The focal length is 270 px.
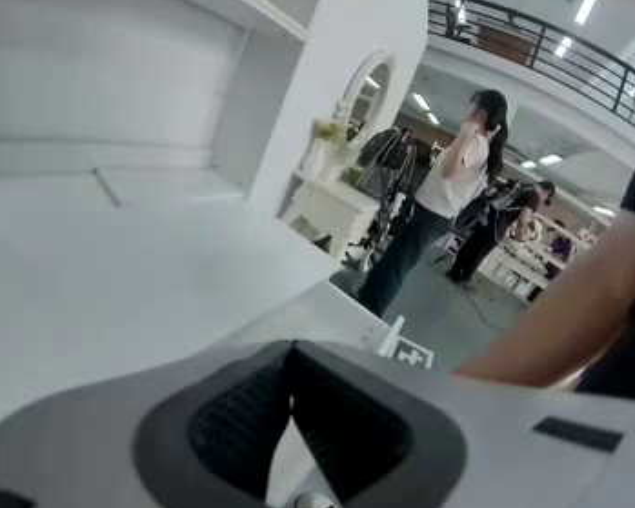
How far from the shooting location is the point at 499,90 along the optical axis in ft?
10.400

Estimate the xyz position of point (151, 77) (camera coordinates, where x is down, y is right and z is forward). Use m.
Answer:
(-0.451, -0.426, 0.543)

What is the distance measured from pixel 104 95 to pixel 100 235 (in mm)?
369

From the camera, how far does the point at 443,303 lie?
112.35 inches

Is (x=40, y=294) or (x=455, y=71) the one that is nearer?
(x=40, y=294)

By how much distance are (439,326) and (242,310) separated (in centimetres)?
240.8

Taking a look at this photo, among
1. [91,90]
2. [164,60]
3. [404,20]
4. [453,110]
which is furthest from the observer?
[453,110]

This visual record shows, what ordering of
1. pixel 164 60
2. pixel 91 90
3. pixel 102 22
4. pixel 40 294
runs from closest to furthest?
pixel 40 294, pixel 102 22, pixel 91 90, pixel 164 60

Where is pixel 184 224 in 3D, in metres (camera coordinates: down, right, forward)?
(-0.060, -0.298, 0.572)

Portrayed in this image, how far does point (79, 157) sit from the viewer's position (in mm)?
503

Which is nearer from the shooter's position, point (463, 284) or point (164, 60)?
point (164, 60)

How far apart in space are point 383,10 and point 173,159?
4.511ft

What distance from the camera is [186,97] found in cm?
66.2

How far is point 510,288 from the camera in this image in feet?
13.768

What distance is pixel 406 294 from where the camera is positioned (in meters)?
2.696

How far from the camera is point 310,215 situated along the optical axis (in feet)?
4.775

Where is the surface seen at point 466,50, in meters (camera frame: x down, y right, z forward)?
(-2.883, 2.295, 3.164)

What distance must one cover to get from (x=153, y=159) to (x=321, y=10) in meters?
0.643

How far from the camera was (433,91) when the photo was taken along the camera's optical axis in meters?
4.856

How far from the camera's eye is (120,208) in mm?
507

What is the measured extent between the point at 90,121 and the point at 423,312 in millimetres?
2706

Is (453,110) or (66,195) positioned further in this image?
(453,110)

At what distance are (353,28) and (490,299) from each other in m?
3.613
